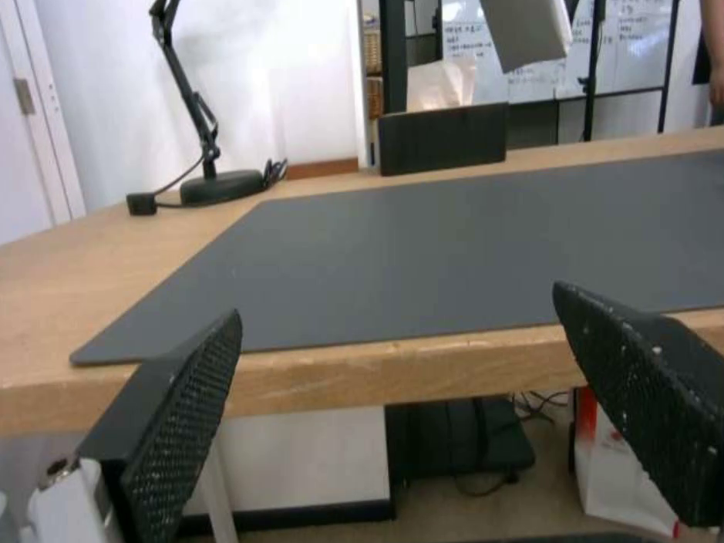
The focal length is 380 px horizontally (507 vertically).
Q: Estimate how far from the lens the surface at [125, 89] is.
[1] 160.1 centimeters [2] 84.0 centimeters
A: 2
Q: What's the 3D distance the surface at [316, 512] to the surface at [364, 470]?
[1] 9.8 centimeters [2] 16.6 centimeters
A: 2
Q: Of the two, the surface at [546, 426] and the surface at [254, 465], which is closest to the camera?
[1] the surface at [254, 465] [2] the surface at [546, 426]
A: 1
